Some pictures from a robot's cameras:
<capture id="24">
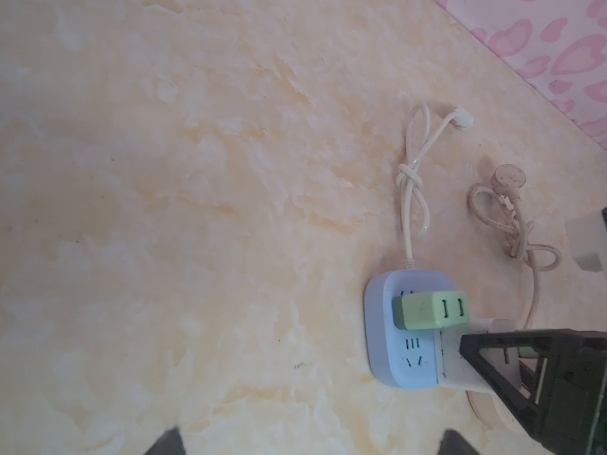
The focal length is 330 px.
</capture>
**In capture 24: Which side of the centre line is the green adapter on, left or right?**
Right

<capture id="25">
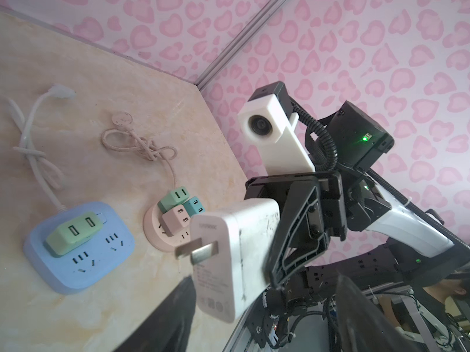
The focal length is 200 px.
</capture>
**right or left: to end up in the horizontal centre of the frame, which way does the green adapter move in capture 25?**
Right

